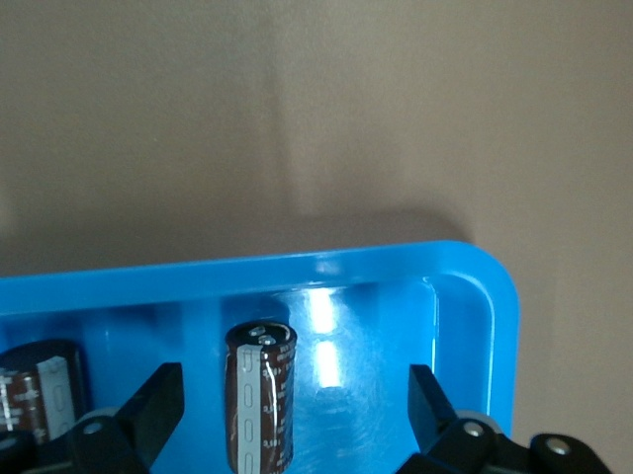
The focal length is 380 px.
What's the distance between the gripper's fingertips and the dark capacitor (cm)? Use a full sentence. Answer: The gap from the gripper tips to the dark capacitor is around 1.9 centimetres.
